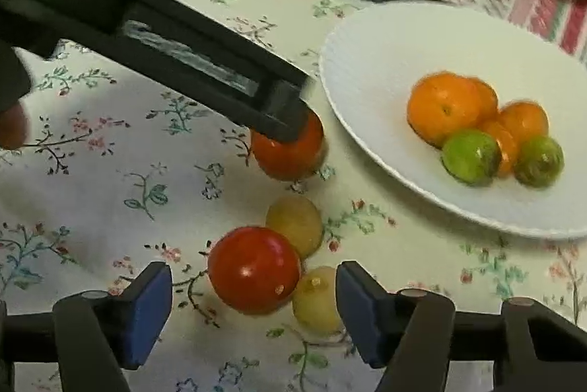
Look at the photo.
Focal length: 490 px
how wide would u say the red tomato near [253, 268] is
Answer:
That'd be about 36 millimetres.
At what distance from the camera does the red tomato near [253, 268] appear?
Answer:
195 millimetres from the camera.
